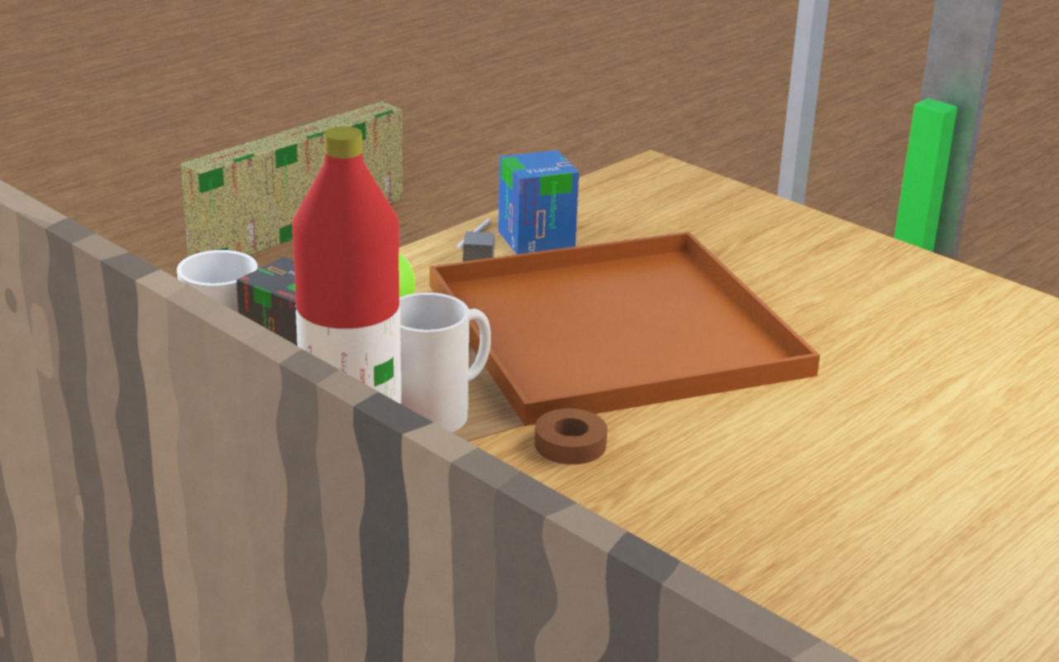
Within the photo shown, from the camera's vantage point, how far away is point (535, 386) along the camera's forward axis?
153.6 centimetres

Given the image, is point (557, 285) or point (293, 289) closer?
point (293, 289)

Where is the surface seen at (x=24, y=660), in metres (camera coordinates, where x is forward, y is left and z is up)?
(1.312, 0.420, -0.274)

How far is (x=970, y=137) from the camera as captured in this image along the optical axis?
3.553 m

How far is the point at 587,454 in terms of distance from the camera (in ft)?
4.663

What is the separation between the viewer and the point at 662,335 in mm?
1636

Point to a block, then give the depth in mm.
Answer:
(478, 246), 1747 mm

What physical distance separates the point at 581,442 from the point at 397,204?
2.532 m

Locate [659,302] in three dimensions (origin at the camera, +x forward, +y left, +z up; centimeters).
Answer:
(170.2, -14.1, 3.1)

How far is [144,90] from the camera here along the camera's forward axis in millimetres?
4547

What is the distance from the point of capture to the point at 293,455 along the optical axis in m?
0.903

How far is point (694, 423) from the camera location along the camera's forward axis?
1491 millimetres

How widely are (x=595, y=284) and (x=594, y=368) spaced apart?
187 mm

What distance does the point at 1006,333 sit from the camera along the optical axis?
1670mm

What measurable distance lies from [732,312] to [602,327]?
0.481ft

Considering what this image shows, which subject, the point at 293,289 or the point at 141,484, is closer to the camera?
the point at 141,484

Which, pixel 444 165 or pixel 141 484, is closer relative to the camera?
pixel 141 484

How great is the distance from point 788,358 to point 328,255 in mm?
510
